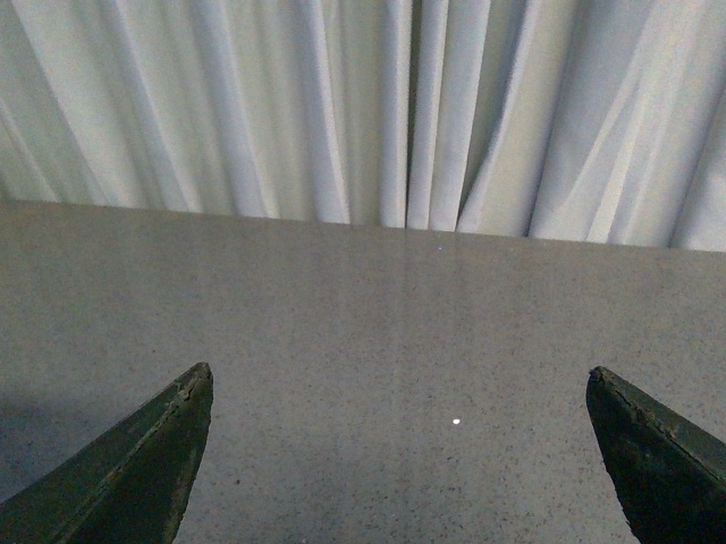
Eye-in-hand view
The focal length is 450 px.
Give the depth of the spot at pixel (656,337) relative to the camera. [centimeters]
About 45.5 cm.

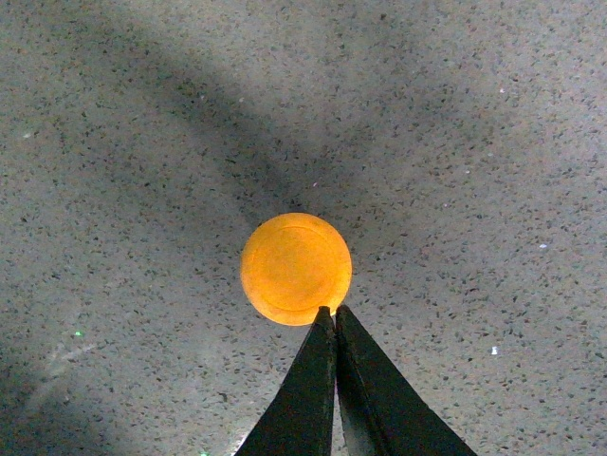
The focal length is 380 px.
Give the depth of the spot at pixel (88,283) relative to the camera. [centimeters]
About 19.5 cm.

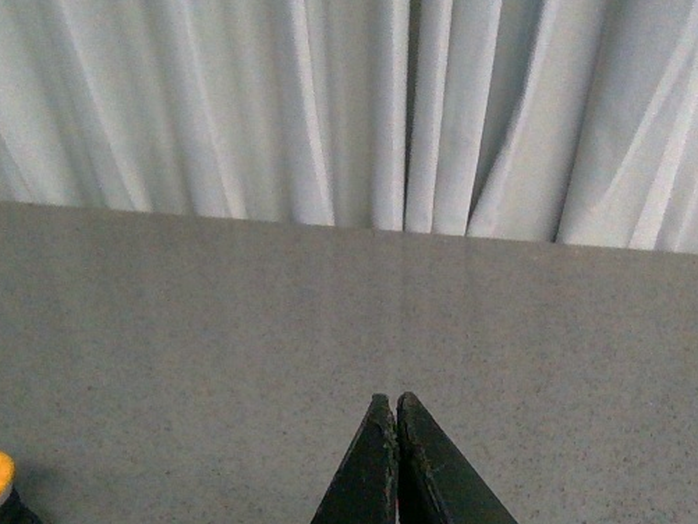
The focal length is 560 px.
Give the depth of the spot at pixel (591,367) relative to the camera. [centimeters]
About 45.0 cm.

